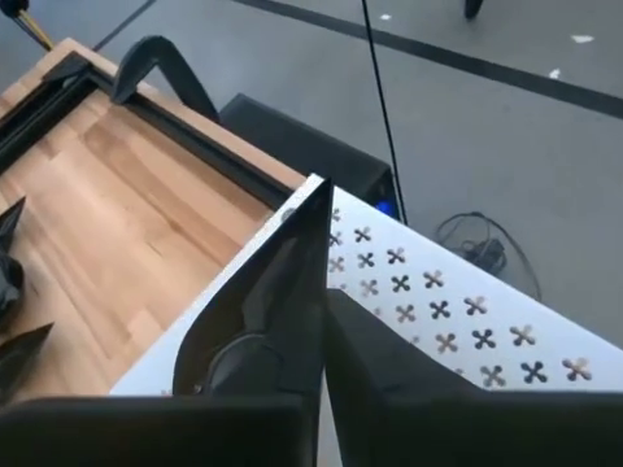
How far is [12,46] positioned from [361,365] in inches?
143.63

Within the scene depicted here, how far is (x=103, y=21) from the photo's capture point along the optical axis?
97.09 inches

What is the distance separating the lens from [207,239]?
367 millimetres

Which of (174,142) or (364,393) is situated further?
(174,142)

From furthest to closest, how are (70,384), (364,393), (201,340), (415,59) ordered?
(415,59) > (70,384) > (201,340) > (364,393)

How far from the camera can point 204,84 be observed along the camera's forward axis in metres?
1.870

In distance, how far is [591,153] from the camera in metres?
1.215

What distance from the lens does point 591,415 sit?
37 mm

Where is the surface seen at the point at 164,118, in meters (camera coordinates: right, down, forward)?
(-0.163, -0.126, 0.454)

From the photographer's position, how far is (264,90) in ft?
5.675

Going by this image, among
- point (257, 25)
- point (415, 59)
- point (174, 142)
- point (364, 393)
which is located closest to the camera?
point (364, 393)

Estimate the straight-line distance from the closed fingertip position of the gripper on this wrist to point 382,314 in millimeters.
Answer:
47

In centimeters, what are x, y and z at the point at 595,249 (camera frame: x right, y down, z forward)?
(70.0, 4.1, 108.8)

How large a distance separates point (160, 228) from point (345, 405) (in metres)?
0.344

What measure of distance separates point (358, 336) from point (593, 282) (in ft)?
3.895

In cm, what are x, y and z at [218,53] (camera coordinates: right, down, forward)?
(-43.9, -84.7, 195.9)

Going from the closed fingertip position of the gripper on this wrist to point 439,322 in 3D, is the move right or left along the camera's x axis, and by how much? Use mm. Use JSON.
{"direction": "right", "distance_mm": 40}

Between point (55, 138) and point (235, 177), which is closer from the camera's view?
point (235, 177)

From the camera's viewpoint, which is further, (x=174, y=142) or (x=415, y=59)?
(x=415, y=59)

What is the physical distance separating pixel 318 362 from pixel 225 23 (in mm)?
2309

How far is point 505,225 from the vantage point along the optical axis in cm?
118.2

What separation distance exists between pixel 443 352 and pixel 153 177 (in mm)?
367

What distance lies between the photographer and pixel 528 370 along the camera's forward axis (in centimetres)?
13.0

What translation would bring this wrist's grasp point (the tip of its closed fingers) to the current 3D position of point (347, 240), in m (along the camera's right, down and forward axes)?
(0.011, -0.016, 0.059)

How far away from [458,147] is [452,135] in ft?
0.173

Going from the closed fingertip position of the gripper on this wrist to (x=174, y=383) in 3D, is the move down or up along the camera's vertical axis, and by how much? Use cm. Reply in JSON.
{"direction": "down", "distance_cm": 3.7}

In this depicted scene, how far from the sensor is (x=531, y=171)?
4.061ft
